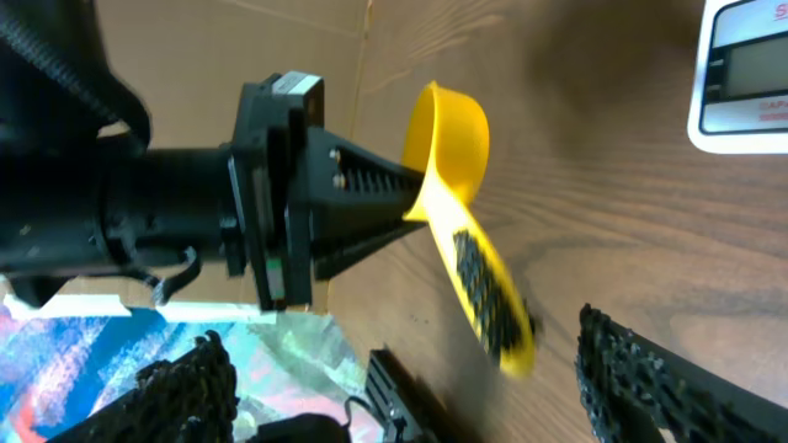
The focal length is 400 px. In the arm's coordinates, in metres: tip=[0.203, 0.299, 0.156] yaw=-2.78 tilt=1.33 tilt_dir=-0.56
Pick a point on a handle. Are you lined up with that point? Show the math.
Handle: at (484, 283)
Spot straight below the gripper: right of the picture
Gap right in the picture ≈ 0.009 m (measured in the arm's xy plane; from this camera angle, the point appears left of the landing spot)
Gap up in the picture ≈ 0.021 m
Picture right, in the arm's axes = (cos(yaw), sin(yaw)) = (cos(-2.78), sin(-2.78)) = (-0.935, -0.354)
Picture up, in the arm's axes = (-sin(yaw), cos(yaw)) = (0.354, -0.935)
Move = gap right * picture right + gap up * picture up = 0.009 * (-0.935, -0.354) + 0.021 * (0.354, -0.935) = (-0.001, -0.023) m
Target = tip + move = (0.203, 0.299) + (-0.001, -0.023) = (0.202, 0.276) m
Distance to move = sqrt((-0.001)^2 + (-0.023)^2) = 0.023 m
Lined up (within 0.02 m)? 0.023 >= 0.02, so no
